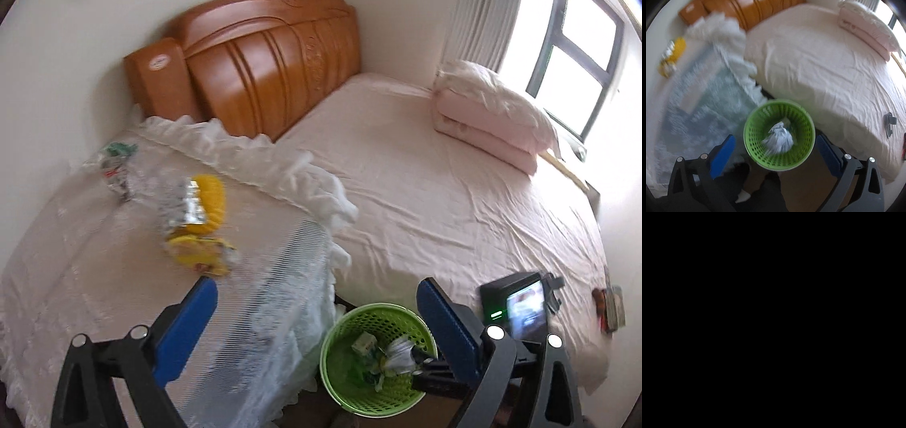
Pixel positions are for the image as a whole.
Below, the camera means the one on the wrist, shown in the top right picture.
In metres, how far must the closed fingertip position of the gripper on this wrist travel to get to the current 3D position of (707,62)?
0.20

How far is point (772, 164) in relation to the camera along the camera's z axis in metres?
0.35

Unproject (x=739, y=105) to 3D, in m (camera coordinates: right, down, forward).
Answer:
(-0.123, -0.007, 0.323)

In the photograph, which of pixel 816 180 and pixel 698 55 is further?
pixel 816 180

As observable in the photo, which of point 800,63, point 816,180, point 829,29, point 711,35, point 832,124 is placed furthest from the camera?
point 816,180

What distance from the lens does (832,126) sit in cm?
41.1

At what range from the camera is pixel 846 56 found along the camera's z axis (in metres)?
0.46

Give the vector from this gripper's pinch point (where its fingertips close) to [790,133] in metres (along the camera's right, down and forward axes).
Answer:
(0.077, 0.105, 0.393)

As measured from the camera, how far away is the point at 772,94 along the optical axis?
0.50 metres

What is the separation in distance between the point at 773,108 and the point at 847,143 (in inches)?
17.49

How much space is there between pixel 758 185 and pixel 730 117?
2.714 ft

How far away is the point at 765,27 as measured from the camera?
0.58 metres

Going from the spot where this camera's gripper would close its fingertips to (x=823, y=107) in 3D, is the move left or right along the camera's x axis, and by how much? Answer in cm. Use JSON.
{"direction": "right", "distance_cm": 20.0}

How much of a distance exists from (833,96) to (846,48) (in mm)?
451

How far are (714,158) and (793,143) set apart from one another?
49.8 cm

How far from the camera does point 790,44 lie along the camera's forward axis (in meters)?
0.50

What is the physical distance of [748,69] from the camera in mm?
257

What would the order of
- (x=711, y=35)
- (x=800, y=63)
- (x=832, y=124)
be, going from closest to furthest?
(x=711, y=35), (x=832, y=124), (x=800, y=63)

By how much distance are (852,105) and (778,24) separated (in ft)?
2.47

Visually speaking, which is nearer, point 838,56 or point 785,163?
point 785,163

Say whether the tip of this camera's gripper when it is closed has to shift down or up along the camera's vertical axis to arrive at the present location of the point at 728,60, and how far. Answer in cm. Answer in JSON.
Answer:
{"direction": "up", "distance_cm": 15.1}

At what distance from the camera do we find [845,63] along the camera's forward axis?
1.448 ft

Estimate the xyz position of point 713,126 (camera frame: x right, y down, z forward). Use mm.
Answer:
(-197, 59, 271)

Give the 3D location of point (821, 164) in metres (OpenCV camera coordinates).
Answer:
(0.412, 0.513, 0.735)

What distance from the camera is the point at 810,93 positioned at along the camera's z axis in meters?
0.41

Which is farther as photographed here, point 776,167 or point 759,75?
point 759,75

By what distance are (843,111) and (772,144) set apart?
0.37 m
